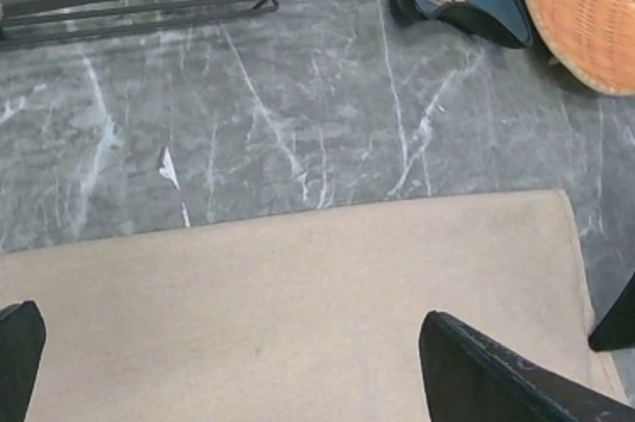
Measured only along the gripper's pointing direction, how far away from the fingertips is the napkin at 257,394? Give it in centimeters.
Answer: 9.5 centimeters.
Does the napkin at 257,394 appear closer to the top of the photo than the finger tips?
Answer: No.
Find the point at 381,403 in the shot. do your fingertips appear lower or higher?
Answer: Higher.
